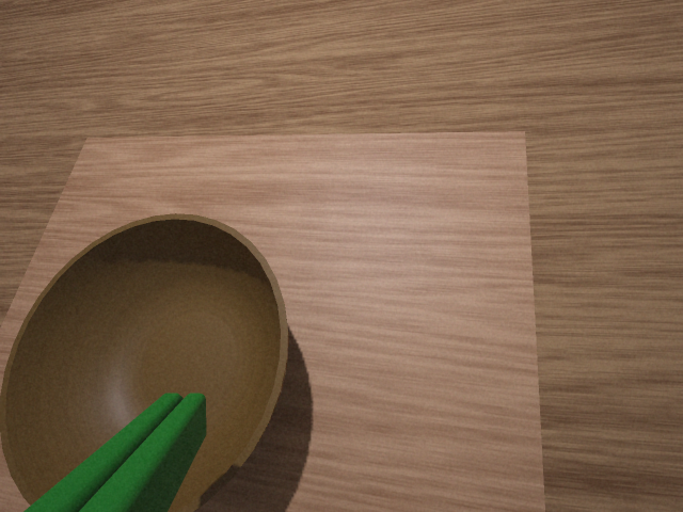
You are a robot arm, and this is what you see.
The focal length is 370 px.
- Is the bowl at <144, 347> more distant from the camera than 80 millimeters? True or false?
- True.
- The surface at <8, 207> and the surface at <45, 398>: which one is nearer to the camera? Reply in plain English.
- Comparing how far the surface at <8, 207> and the surface at <45, 398> are from the camera, the nearer is the surface at <45, 398>.
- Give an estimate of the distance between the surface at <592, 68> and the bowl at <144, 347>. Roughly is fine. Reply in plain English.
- The straight-line distance between the surface at <592, 68> and the bowl at <144, 347> is 296 millimeters.
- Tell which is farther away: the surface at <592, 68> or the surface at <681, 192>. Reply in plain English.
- In terms of distance to the camera, between the surface at <592, 68> and the surface at <681, 192> the larger belongs to the surface at <592, 68>.
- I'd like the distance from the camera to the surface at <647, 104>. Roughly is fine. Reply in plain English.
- The depth at the surface at <647, 104> is 201 millimeters.
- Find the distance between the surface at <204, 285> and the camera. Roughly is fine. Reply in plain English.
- The surface at <204, 285> lies at roughly 199 millimeters from the camera.
